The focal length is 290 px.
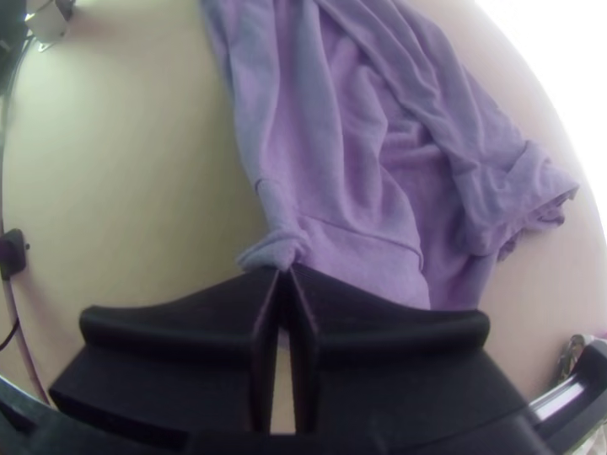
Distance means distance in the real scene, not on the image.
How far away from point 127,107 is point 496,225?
1.154 feet

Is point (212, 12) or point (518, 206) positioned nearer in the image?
point (518, 206)

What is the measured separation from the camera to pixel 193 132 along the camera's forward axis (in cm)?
22.9

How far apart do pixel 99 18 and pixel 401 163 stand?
1.405 ft

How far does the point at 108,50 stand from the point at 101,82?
52 mm

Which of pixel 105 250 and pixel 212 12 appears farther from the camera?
pixel 212 12

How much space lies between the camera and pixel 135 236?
210 millimetres

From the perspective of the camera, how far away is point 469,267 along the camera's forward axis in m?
0.213

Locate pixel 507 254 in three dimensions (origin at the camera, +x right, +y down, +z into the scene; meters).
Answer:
(0.203, 0.033, 0.237)

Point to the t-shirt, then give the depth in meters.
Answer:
[354, 152], 0.202 meters

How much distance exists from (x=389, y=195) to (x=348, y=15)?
0.207 m

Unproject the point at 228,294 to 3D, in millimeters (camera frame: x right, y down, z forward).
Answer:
(-19, 17, 69)

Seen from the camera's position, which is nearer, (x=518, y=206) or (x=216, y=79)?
(x=518, y=206)

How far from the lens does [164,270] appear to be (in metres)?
0.209

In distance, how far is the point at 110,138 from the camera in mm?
220

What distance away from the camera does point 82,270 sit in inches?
7.85

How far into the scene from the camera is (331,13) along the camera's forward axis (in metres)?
0.238

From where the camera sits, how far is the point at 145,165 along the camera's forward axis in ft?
0.723
